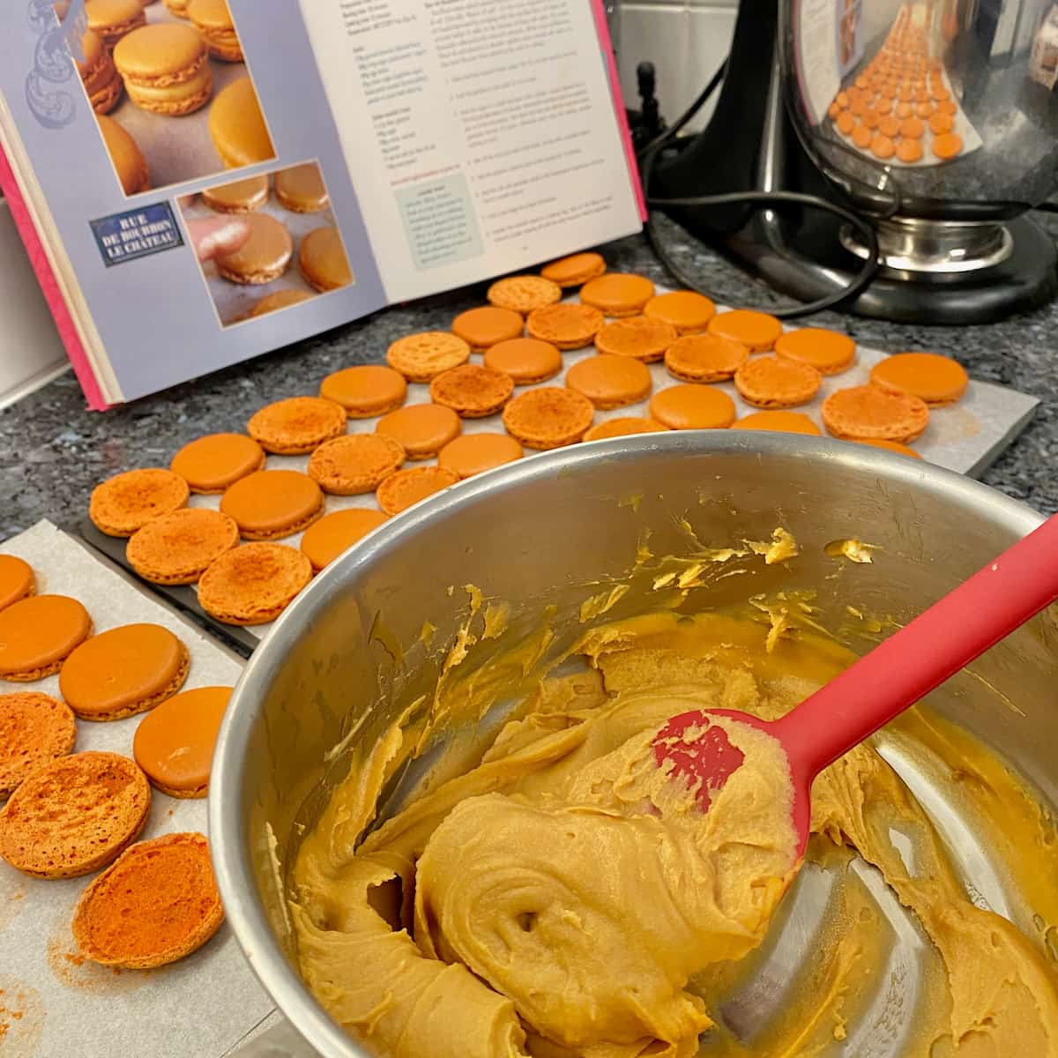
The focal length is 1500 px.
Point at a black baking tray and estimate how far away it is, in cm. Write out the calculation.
Pixel: (168, 592)
Edge pixels: (75, 525), (253, 650)
Size in the image = sqrt((253 - 75)**2 + (650 - 525)**2) = 218 px
Real size ~ 8.0 cm
Depth = focal length * real size / size in the image = 1500 * 8.0 / 218 = 55.0 cm
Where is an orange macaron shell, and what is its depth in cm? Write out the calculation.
Pixel: (150, 905)
Edge pixels: (80, 954), (211, 862)
Size in the image = sqrt((211 - 80)**2 + (954 - 862)**2) = 160 px
Real size ~ 4.8 cm
Depth = focal length * real size / size in the image = 1500 * 4.8 / 160 = 45.0 cm
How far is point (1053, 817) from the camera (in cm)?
43.9
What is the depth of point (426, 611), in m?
0.453
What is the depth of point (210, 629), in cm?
54.1
